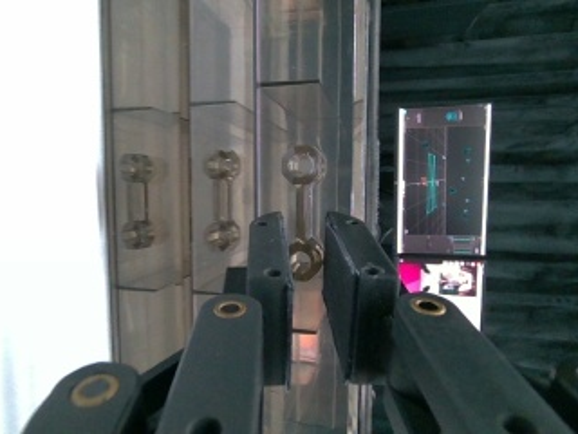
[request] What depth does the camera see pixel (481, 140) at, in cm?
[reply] 158 centimetres
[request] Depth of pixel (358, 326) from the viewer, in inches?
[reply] 3 inches
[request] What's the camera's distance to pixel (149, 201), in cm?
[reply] 14 centimetres
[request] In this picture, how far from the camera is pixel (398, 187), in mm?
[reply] 1642 millimetres
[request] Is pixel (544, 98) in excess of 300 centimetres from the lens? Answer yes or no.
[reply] no
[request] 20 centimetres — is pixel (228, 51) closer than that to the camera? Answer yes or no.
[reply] yes
